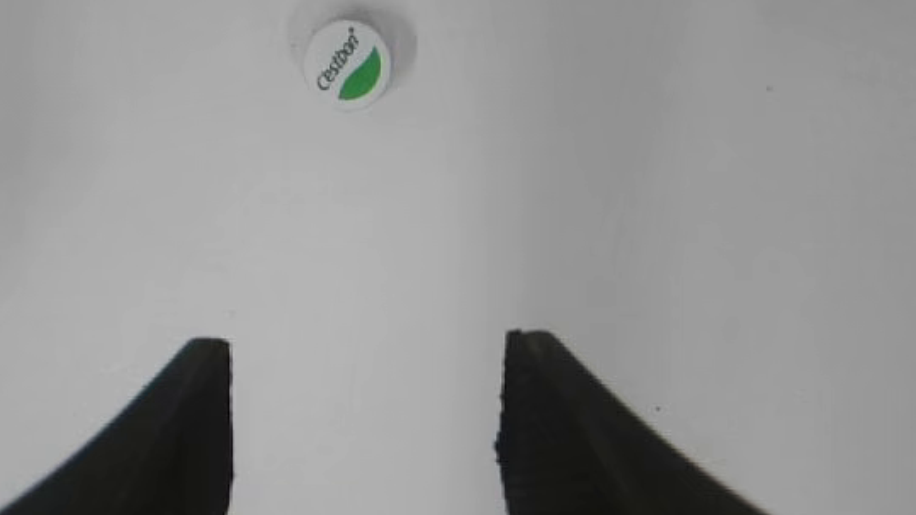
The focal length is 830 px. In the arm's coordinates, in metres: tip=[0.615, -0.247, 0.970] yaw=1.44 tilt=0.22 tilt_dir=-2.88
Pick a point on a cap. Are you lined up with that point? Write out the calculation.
Cap: pixel (349, 65)
Going straight down, the gripper lands at: (401, 179)
Gap right in the picture ≈ -0.018 m
Gap up in the picture ≈ 0.041 m
Picture right, in the arm's axes = (cos(yaw), sin(yaw)) = (cos(1.44), sin(1.44)) = (0.130, 0.991)
Picture up, in the arm's axes = (-sin(yaw), cos(yaw)) = (-0.991, 0.130)
Move = gap right × picture right + gap up × picture up = -0.018 × (0.130, 0.991) + 0.041 × (-0.991, 0.130) = (-0.043, -0.013) m
New position = tip + move = (0.615, -0.247) + (-0.043, -0.013) = (0.572, -0.260) m
Length of the move = √((-0.043)² + (-0.013)²) = 0.045 m
Lined up (within 0.02 m)? 0.045 ≥ 0.02, so no
